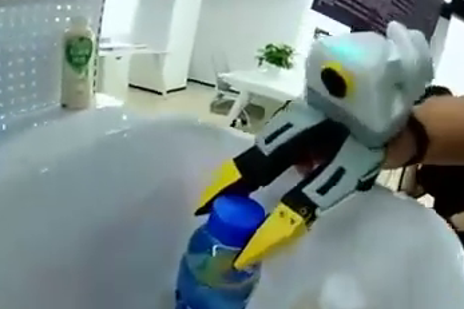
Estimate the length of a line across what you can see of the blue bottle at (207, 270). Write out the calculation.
Physical span ≈ 6.2 cm
Edge pixels: (182, 260), (253, 289)
Apparent span = √((253 - 182)² + (289 - 260)²) = 77 px
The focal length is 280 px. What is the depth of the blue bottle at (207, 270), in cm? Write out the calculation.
Distance from the camera = focal length · physical span / apparent span = 280 · 6.2 / 77 = 22.5 cm
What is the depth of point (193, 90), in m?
4.699
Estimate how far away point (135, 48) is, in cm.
300.9
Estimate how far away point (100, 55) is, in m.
2.410
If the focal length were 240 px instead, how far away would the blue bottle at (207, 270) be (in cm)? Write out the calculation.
Distance from the camera = focal length · physical span / apparent span = 240 · 6.2 / 77 = 19.3 cm
